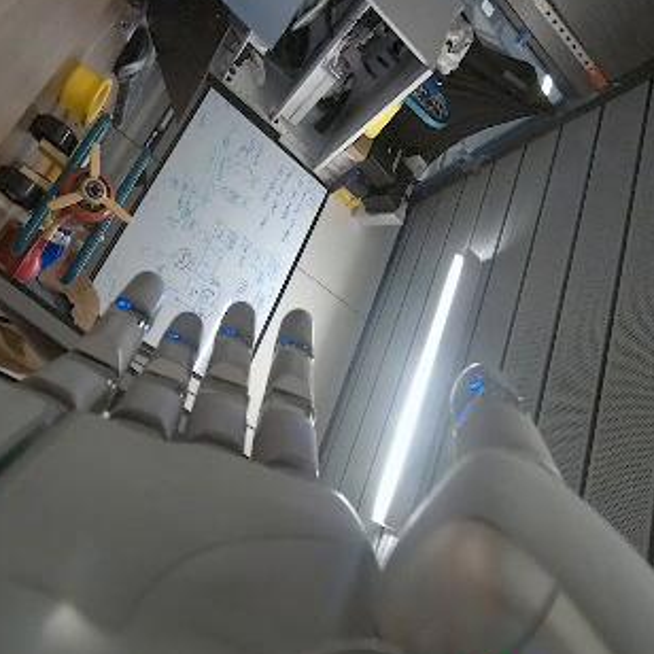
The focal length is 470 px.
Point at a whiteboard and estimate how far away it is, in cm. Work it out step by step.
Pixel: (232, 202)
Endpoints: (146, 195), (285, 278)
Apparent size = sqrt((285 - 146)^2 + (278 - 195)^2) = 162 px
Actual size: about 71.6 cm
Distance = focal length * actual size / apparent size = 470 * 71.6 / 162 = 207.7 cm
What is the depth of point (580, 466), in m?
1.465
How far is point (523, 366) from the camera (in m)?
1.803
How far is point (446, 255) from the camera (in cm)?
249.6
